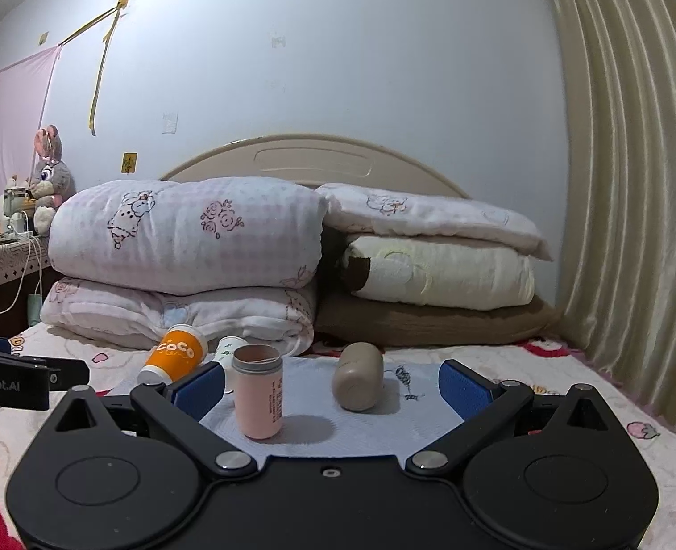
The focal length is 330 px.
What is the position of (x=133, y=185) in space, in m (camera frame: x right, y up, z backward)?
(-0.483, 0.219, -0.664)

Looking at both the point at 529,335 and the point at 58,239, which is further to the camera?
the point at 529,335

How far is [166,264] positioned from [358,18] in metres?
1.20

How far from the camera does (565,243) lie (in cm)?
119.1

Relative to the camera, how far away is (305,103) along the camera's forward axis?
44.01 inches

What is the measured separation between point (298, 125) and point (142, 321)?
34.60 inches

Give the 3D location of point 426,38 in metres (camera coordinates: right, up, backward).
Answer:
(0.366, 0.970, -1.078)

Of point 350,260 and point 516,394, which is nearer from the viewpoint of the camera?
point 516,394

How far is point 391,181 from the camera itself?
1.10 m

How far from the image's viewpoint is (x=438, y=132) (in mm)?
1144

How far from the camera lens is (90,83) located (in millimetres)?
1050

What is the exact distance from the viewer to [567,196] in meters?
1.19

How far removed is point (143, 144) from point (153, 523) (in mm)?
1454

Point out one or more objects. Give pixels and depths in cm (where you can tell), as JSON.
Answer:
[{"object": "curtain", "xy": [625, 203]}, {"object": "small white floral cup", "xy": [227, 351]}, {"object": "tan cup", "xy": [357, 375], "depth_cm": 44.6}]

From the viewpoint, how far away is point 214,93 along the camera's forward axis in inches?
43.30

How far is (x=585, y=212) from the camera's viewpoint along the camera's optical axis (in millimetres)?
1018

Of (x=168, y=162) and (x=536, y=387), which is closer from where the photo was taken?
(x=536, y=387)

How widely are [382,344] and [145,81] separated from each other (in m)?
1.39
